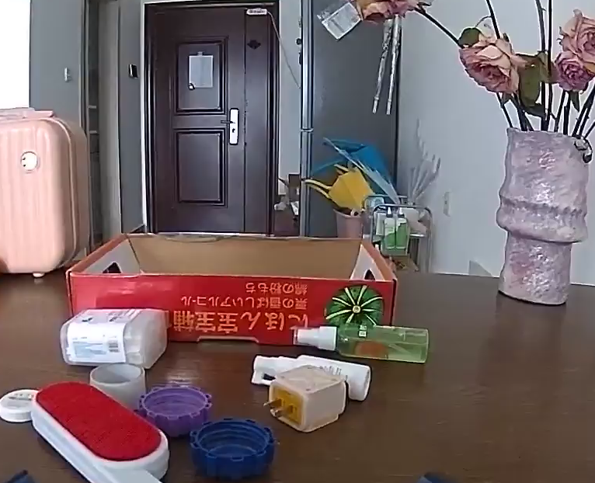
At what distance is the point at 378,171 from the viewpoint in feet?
9.312

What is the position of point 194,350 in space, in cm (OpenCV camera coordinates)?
(-9.9, 10.4, 54.3)

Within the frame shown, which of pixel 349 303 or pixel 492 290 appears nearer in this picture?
pixel 349 303

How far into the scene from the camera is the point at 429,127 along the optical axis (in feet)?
8.167

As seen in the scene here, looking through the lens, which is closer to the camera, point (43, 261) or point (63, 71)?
point (43, 261)

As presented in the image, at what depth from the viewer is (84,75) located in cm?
367.6

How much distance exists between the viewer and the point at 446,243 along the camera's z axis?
2133 mm

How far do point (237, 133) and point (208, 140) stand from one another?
260 millimetres

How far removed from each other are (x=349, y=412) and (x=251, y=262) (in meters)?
0.370

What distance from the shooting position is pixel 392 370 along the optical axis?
0.520 metres

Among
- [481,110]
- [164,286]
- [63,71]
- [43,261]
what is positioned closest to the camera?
[164,286]

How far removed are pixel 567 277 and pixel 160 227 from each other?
4.687 m

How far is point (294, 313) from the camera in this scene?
0.558m

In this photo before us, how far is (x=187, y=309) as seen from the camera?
553 mm

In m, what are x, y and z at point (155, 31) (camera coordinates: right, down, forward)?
(-1.200, -1.916, 4.838)

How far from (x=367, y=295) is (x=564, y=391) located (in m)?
0.212

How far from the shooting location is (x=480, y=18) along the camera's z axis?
1710 mm

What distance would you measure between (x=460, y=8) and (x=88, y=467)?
79.52 inches

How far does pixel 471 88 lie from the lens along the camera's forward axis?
1.857 metres

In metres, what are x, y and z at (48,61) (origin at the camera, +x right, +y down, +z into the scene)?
(-1.397, -1.098, 3.041)

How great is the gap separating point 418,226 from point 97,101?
2.876 meters

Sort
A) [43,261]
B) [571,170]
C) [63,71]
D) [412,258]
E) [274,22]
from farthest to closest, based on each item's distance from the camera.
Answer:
[274,22]
[63,71]
[412,258]
[43,261]
[571,170]

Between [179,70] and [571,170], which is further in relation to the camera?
[179,70]
